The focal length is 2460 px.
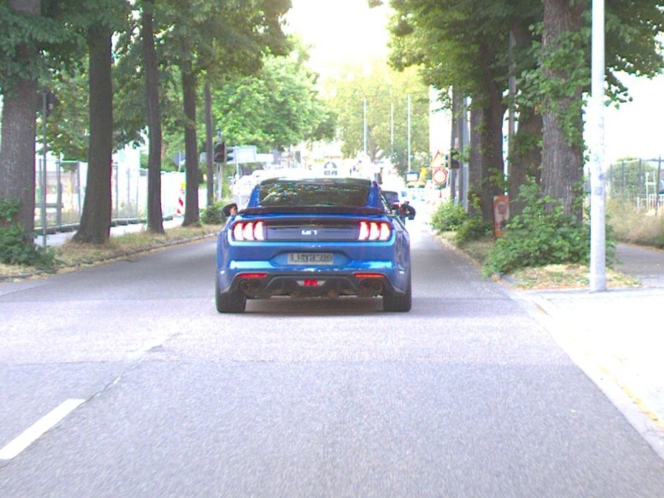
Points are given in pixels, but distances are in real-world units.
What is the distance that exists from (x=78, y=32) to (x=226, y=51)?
118 feet

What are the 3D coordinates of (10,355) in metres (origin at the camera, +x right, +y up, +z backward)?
(-2.45, -0.80, -18.93)

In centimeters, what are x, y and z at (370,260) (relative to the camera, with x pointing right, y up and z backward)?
(36, -11, -2302)

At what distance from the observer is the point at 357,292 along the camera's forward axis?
78.7 feet

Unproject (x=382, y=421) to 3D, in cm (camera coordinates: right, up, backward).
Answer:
(29, -97, -1405)

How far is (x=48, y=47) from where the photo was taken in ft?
129

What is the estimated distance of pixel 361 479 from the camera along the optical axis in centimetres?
1150

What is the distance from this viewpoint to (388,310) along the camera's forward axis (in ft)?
76.0

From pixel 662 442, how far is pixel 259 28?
207 ft

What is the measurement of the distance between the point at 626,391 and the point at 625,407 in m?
1.16

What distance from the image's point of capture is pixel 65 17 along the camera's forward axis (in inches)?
1542

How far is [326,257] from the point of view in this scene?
23.0m

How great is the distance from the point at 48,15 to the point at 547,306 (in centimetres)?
1526

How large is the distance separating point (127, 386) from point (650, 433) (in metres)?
3.99

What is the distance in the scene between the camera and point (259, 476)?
38.1 ft

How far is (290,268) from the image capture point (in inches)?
906

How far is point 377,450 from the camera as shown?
41.5 feet
